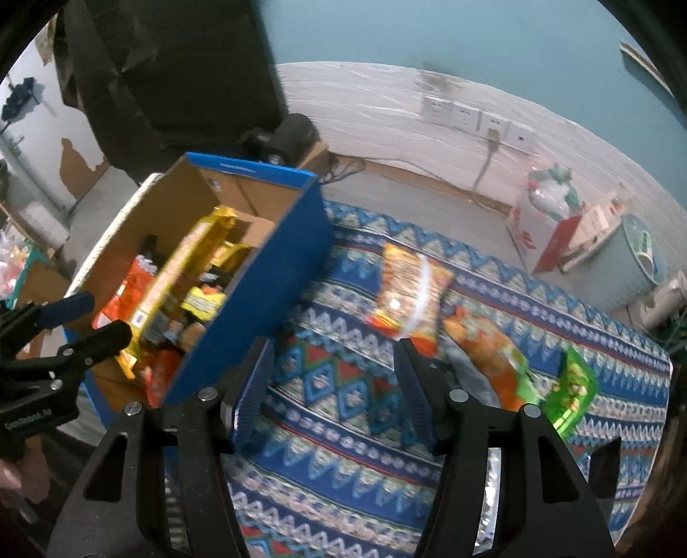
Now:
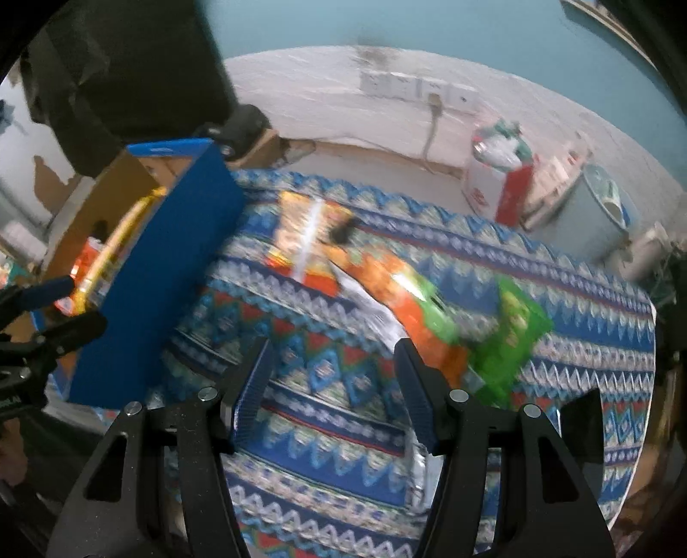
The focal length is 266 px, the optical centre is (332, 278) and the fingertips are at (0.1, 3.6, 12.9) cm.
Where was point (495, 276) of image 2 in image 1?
[560, 341]
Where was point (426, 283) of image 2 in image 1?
[522, 357]
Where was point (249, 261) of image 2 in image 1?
[346, 314]
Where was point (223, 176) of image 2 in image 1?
[319, 213]
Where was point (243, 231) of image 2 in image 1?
[335, 279]
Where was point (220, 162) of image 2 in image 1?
[318, 198]
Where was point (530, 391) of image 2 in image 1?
[571, 440]
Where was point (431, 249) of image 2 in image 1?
[513, 314]
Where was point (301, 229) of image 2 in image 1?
[412, 292]
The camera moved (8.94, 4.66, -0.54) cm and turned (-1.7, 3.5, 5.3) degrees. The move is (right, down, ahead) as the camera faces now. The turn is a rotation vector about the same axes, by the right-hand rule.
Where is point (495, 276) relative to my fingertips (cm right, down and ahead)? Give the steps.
In image 1: (560, 341)
Lens distortion: too large to triangulate
Depth by eye ≈ 24.7 cm
Right of the camera ≈ 17.5 cm
Down from the camera ≈ -0.1 cm
From the fingertips = (right, down, depth) - fingertips = (17.5, -0.1, 24.7) - (0.1, 3.6, 12.9) = (17.4, -3.7, 11.8) cm
Between the fingers? no
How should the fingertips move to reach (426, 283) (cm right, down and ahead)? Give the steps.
In image 1: (522, 357)
Lens distortion: too large to triangulate
Depth by eye ≈ 20.3 cm
Right of the camera ≈ 7.5 cm
Down from the camera ≈ 0.4 cm
From the fingertips = (right, down, depth) - fingertips = (7.5, 0.4, 20.3) - (0.1, 3.6, 12.9) = (7.4, -3.2, 7.4) cm
Between the fingers? no
